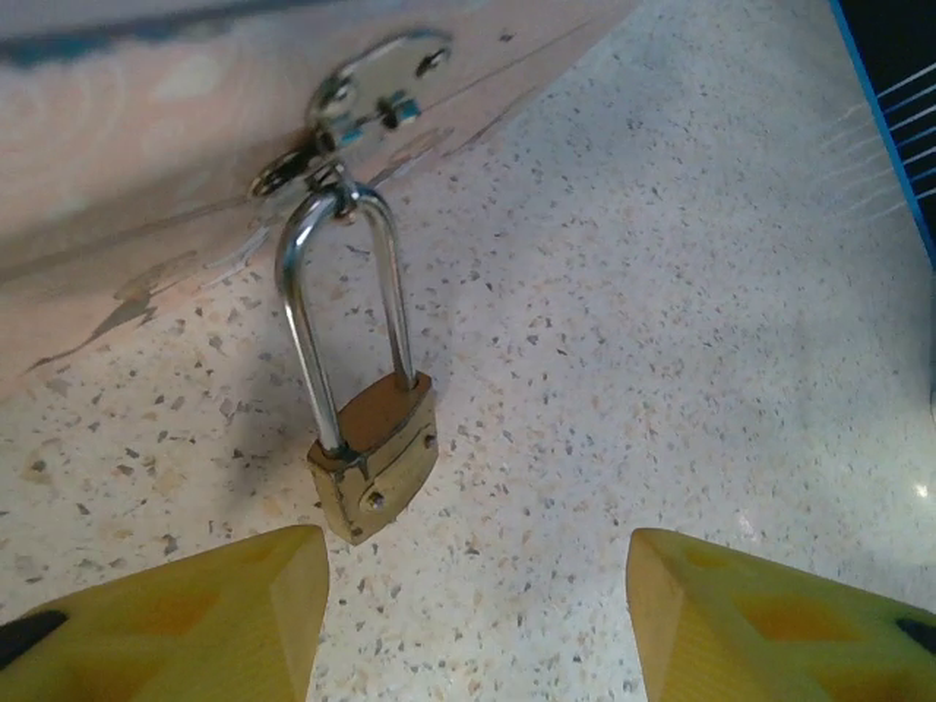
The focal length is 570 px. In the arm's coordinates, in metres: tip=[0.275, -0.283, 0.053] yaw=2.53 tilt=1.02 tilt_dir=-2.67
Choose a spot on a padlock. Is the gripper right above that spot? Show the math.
Padlock: pixel (376, 457)
Where the gripper would land: (360, 563)
Gap right in the image ≈ -0.010 m (measured parallel to the ground, though from here the point appears right of the landing spot)
Gap up in the image ≈ 0.019 m
Image right, in the arm's axes = (cos(yaw), sin(yaw)) = (cos(2.53), sin(2.53)) = (-0.819, 0.574)
Image up, in the arm's axes = (-sin(yaw), cos(yaw)) = (-0.574, -0.819)
Move = gap right × image right + gap up × image up = -0.010 × (-0.819, 0.574) + 0.019 × (-0.574, -0.819) = (-0.003, -0.021) m
Goal = tip + move = (0.275, -0.283) + (-0.003, -0.021) = (0.272, -0.304) m
Distance to move = √((-0.003)² + (-0.021)²) = 0.021 m
Lined up (within 0.02 m)? 0.021 ≥ 0.02, so no
